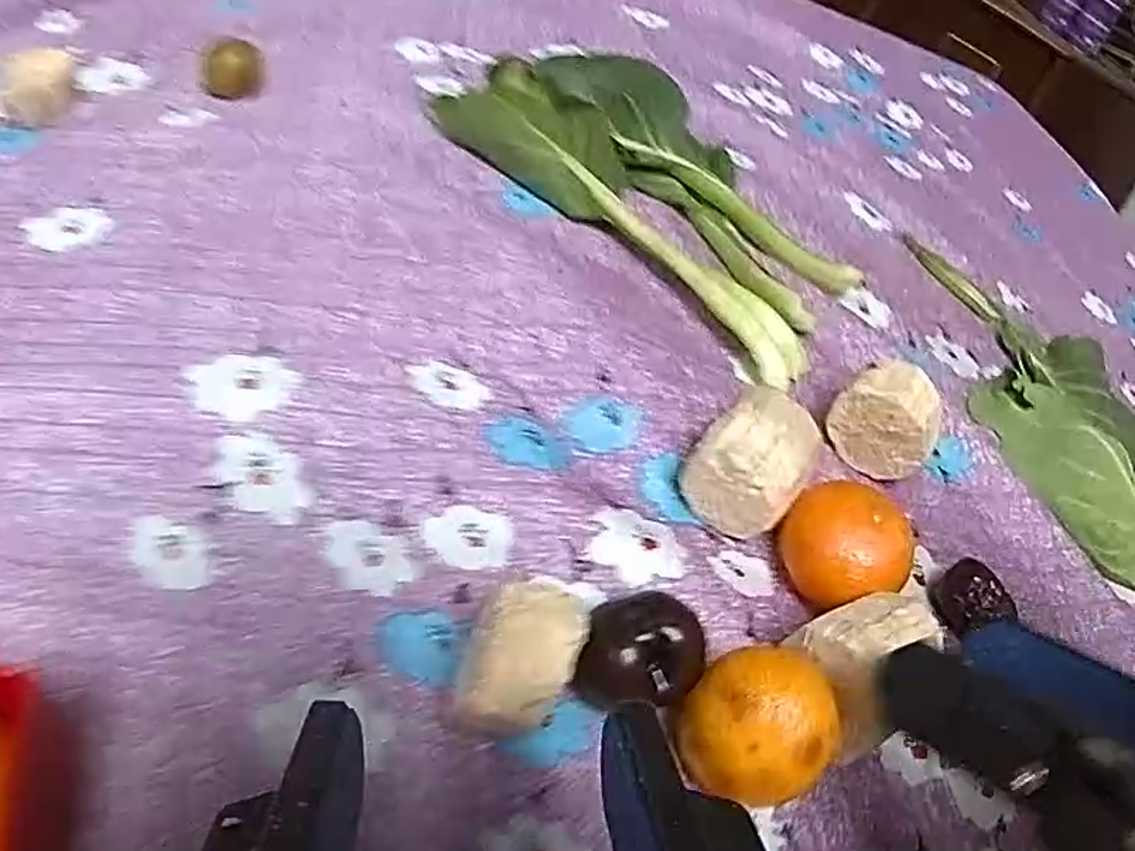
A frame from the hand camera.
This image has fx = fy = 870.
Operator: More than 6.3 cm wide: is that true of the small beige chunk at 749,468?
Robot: No.
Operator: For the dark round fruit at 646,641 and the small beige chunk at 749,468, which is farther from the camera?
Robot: small beige chunk
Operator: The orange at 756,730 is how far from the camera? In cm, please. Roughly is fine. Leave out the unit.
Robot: 16
